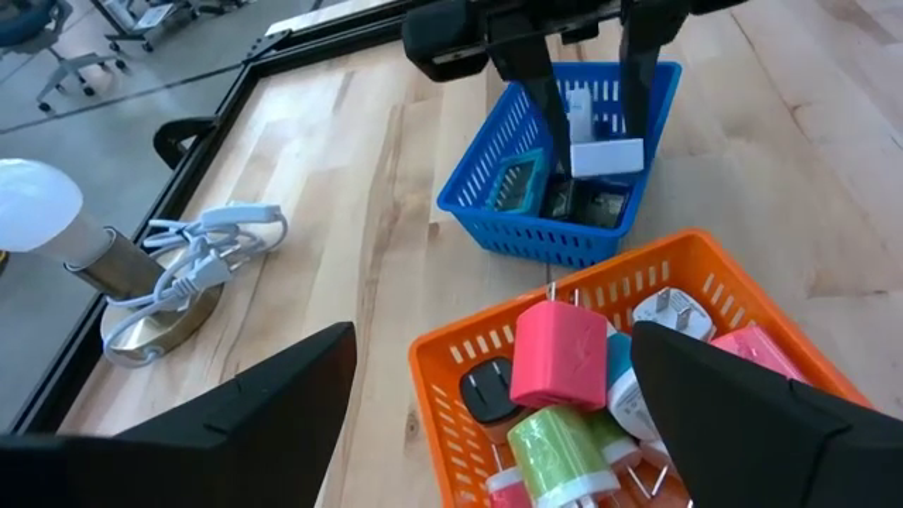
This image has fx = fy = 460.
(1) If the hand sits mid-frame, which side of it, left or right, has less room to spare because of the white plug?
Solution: right
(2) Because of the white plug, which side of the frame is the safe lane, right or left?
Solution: left
